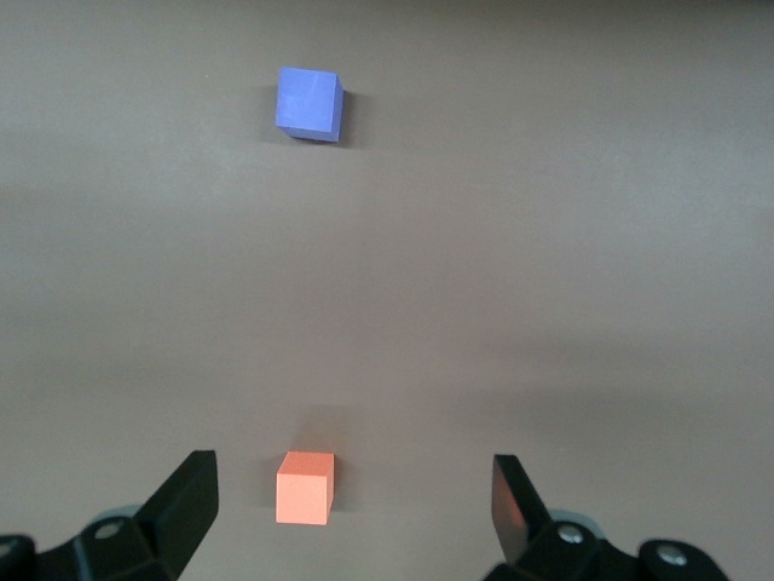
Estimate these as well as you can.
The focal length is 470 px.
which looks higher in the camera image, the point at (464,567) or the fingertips the fingertips
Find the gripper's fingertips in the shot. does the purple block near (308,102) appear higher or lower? higher
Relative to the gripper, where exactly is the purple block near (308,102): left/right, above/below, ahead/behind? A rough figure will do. left by 3 inches / up by 9 inches / forward by 14 inches
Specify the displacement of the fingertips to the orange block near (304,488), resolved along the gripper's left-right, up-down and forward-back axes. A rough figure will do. left by 3 inches / down by 8 inches / forward by 14 inches
